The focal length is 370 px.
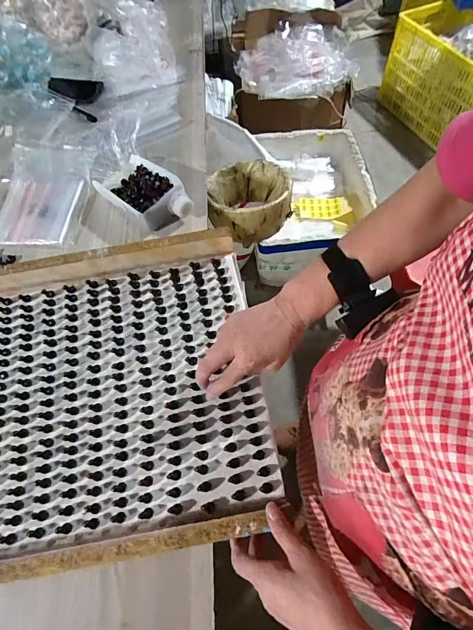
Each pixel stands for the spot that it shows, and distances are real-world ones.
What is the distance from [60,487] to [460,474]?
42.3cm

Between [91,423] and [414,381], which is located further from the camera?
[91,423]

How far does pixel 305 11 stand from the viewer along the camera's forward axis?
1.590 metres

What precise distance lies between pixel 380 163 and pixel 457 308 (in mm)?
1781

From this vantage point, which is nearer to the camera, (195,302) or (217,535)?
(217,535)

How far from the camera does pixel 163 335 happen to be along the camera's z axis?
1.672ft

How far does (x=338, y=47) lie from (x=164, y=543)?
6.436 ft

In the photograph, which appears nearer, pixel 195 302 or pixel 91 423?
pixel 91 423

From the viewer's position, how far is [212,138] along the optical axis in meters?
1.083

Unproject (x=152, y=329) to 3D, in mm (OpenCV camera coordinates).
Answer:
(-118, 21, 520)

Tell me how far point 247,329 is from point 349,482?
18.0cm

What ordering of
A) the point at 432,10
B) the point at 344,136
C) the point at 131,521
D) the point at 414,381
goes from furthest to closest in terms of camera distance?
the point at 432,10 → the point at 344,136 → the point at 131,521 → the point at 414,381

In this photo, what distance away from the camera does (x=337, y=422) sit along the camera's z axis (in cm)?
34.9

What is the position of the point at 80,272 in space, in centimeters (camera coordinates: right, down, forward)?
(-23.4, -6.4, 55.1)

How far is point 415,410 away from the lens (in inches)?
8.49

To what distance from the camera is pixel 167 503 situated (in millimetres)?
417

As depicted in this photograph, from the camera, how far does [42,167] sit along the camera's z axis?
71.2 cm

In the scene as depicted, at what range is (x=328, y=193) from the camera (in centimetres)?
143.1

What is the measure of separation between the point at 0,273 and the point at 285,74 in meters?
1.503

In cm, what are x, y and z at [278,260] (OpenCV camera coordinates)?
(14.3, -18.7, 125.5)

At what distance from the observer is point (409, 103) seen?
1696mm

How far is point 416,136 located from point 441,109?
158 mm

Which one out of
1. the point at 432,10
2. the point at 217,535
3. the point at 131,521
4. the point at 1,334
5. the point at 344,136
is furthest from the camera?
the point at 432,10
